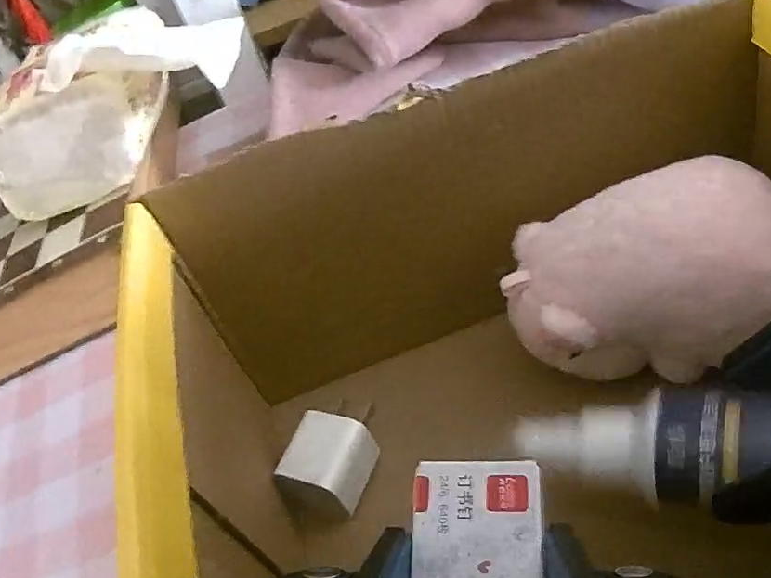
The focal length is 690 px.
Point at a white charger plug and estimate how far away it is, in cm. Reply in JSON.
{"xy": [328, 463], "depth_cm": 23.3}
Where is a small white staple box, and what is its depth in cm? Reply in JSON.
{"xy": [478, 570], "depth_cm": 14.4}
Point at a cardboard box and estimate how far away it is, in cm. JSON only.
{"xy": [147, 384], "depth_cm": 15.5}
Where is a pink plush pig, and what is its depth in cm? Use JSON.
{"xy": [658, 282], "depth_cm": 21.3}
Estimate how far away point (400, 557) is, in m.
0.131
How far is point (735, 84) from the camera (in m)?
0.234
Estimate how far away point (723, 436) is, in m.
0.172
